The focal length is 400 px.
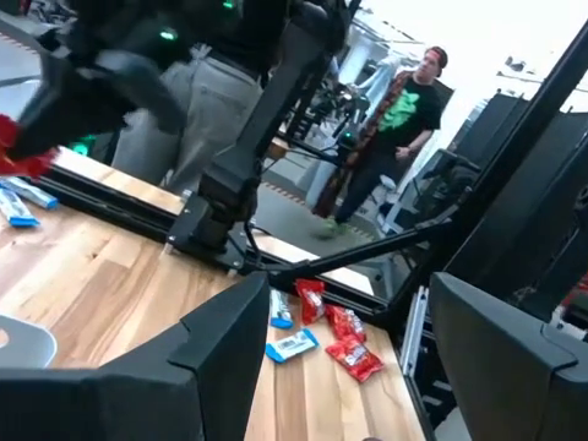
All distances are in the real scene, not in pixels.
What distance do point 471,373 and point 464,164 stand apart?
2.443 m

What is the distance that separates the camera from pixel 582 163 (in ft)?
5.962

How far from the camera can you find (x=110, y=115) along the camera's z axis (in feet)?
0.994

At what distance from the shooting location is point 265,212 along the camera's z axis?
10.212 feet

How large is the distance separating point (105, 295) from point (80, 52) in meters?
0.307

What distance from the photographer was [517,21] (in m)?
3.820

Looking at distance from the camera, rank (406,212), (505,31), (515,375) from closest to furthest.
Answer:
(515,375) < (406,212) < (505,31)

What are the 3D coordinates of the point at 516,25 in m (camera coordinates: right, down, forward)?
(2.227, -1.957, 3.827)

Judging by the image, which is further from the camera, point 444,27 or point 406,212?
point 444,27

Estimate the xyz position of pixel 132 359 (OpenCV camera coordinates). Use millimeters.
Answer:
(-25, 22, 63)

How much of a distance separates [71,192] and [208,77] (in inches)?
15.09

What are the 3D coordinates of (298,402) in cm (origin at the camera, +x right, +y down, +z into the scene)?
(0.6, 22.3, 48.3)

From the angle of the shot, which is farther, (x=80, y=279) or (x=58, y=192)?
(x=58, y=192)

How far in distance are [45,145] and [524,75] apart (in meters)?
4.635

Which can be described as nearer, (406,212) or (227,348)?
(227,348)

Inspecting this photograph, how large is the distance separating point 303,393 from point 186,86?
66.6 cm

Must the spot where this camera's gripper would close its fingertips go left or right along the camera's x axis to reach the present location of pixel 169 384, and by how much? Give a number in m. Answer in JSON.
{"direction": "left", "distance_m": 0.033}

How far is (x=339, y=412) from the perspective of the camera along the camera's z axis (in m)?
0.498

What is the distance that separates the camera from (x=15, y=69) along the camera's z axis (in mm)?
3423

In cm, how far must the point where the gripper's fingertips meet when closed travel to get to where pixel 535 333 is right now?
4.8

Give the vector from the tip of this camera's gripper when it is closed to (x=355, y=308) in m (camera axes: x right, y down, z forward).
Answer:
(0.096, 0.138, 0.601)

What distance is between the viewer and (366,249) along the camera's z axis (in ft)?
2.174

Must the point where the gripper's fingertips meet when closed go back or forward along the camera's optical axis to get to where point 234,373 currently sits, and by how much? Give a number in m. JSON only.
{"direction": "back", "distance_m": 0.033}

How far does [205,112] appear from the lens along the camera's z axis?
34.55 inches

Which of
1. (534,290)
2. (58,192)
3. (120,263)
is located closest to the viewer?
(120,263)

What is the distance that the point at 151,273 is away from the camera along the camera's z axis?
1.866 ft

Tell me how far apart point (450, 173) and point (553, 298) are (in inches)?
69.19
